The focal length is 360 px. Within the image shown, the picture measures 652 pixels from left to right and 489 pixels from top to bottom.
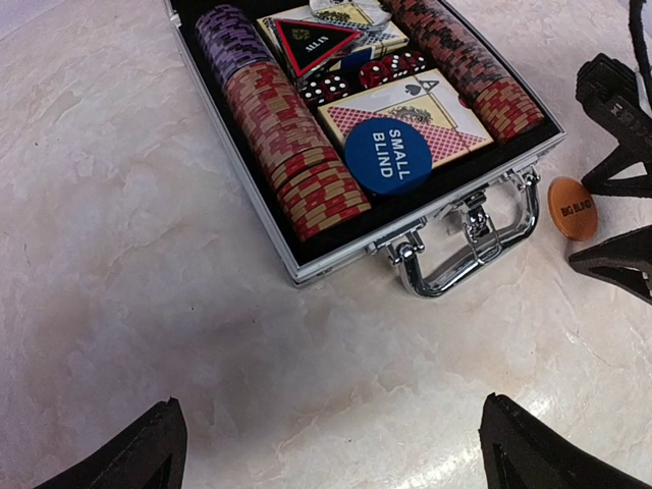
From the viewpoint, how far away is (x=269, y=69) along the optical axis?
0.605ft

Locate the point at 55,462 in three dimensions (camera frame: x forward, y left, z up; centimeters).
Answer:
(14.8, 16.7, -13.3)

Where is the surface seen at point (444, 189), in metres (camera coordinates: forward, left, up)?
(0.178, -0.061, 0.029)

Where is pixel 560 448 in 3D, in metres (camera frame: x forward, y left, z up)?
(0.058, -0.051, -0.045)

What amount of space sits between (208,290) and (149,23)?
9.86 inches

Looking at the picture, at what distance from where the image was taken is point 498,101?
0.193m

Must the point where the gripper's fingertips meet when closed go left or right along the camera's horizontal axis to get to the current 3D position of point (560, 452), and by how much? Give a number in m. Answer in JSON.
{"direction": "right", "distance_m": 0.049}

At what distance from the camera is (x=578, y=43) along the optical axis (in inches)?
11.39

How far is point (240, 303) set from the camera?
18.8 centimetres

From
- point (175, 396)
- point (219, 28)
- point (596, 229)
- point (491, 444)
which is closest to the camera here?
point (491, 444)

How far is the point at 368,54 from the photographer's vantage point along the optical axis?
0.221m

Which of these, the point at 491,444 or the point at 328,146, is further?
the point at 328,146

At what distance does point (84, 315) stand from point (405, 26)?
0.290 metres

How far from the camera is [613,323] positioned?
19.6 cm

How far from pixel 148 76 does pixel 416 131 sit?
20.2 centimetres

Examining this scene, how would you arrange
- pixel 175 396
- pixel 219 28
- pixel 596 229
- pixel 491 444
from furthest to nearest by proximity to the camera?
pixel 596 229 → pixel 219 28 → pixel 175 396 → pixel 491 444

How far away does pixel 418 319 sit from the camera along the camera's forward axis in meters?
0.191

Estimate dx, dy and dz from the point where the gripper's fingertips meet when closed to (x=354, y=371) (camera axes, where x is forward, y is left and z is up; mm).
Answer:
(86, -13, -15)

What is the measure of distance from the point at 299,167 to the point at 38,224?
0.620 ft

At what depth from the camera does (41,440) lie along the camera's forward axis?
0.151 meters

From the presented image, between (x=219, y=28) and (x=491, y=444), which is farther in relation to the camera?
(x=219, y=28)

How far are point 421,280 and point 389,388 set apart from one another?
0.060 metres

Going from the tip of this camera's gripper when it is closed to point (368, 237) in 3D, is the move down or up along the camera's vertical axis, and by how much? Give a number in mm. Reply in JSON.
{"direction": "up", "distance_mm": 54}

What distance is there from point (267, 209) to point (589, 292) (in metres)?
0.218

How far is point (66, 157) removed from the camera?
0.683 feet

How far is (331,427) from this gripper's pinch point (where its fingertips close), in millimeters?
89

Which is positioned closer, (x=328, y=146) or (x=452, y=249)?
(x=328, y=146)
